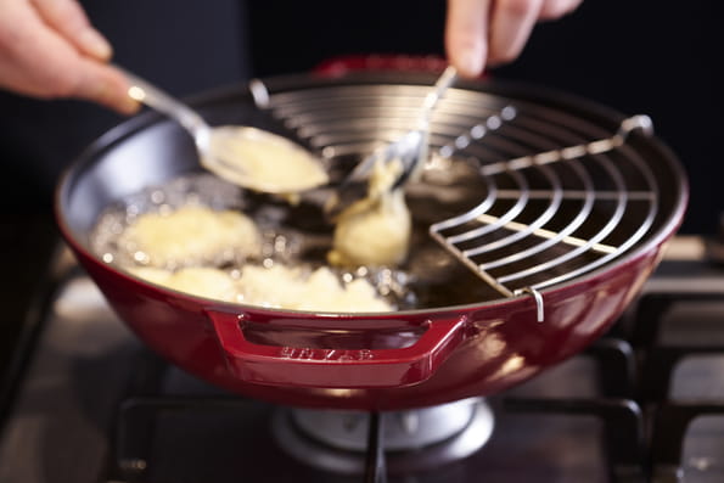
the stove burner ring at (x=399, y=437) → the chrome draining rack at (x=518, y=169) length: 17.3 cm
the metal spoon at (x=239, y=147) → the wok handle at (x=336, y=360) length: 24.6 cm
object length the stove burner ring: 10.7 cm
